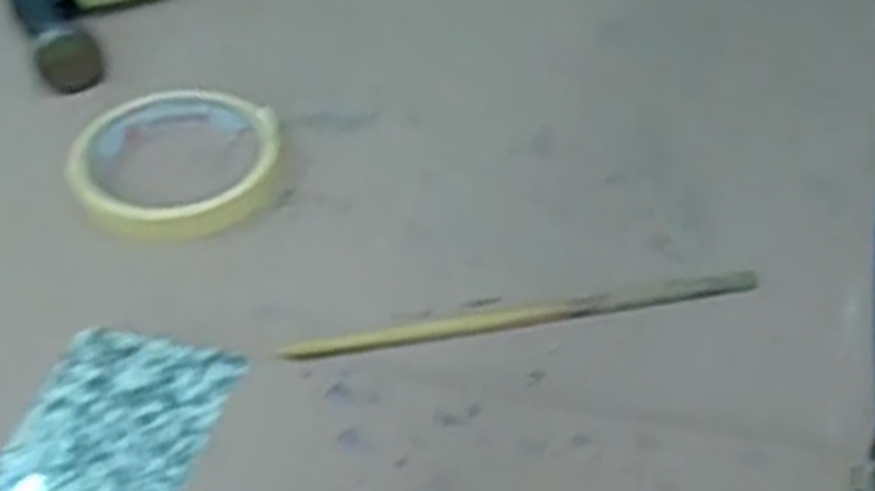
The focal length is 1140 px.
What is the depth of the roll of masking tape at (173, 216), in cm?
52.8
